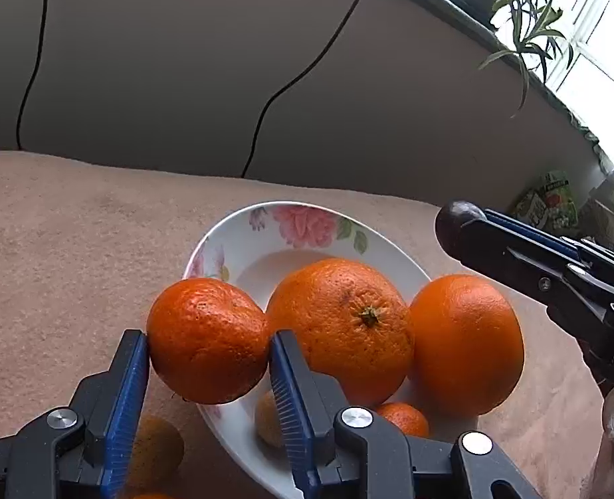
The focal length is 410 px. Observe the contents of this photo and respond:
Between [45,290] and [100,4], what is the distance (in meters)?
0.245

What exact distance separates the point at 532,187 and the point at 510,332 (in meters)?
0.785

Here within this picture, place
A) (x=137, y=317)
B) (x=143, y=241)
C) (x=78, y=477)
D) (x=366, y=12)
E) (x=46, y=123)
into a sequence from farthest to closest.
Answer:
(x=366, y=12) → (x=46, y=123) → (x=143, y=241) → (x=137, y=317) → (x=78, y=477)

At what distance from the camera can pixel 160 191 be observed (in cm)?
23.9

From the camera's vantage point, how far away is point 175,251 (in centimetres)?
21.3

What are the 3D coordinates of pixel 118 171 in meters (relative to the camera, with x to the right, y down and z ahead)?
(-0.118, -0.050, 0.235)

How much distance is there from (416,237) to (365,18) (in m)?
0.226

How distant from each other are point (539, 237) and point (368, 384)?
0.311 ft

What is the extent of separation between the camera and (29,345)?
0.139 m

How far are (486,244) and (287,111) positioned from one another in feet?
1.069

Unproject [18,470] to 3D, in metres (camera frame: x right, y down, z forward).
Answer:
(-0.048, 0.041, 0.052)

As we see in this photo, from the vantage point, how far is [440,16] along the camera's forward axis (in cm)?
40.6

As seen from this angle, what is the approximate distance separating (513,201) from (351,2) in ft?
2.129

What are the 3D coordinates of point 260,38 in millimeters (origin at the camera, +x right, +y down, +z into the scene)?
(-35, -196, 345)

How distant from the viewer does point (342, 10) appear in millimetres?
356

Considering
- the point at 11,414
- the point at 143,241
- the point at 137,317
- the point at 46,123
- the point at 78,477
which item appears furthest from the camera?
the point at 46,123

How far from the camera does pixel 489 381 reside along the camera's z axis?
0.562 feet

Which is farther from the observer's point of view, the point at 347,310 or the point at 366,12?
the point at 366,12

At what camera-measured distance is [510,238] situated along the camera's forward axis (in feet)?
0.453

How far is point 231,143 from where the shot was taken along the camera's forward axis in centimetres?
42.4

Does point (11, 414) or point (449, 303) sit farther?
point (449, 303)

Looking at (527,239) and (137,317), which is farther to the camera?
(137,317)

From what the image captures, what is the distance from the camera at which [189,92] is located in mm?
356
